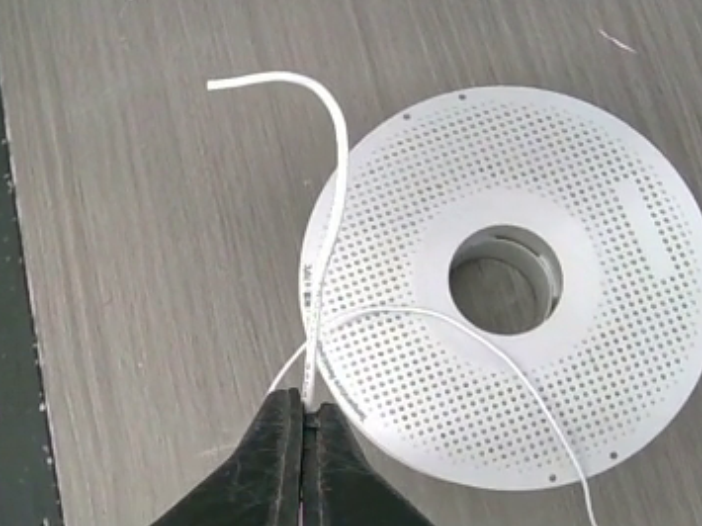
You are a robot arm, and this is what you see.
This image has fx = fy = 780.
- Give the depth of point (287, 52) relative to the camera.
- ~48.3 centimeters
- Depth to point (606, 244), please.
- ~37.8 centimeters
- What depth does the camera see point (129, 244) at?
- ~45.4 centimeters
